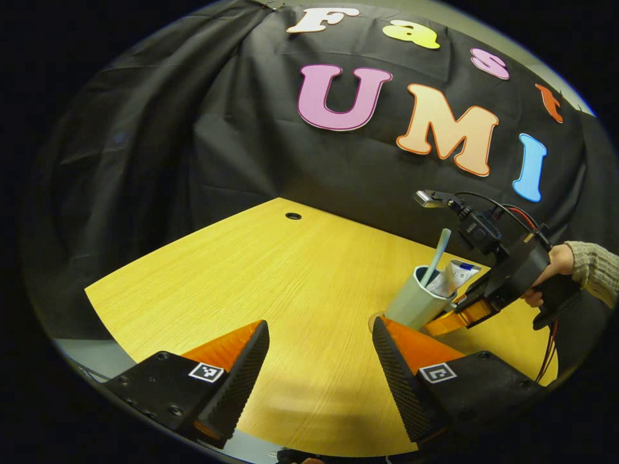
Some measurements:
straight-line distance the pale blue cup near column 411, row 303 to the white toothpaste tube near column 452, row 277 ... 7.4 cm
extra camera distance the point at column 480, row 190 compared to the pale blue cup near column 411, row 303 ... 27.6 cm
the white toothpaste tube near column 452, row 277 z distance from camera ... 21.2 cm
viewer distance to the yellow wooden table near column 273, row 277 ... 36.9 cm
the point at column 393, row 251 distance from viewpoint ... 58.4 cm
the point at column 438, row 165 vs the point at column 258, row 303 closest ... the point at column 258, row 303
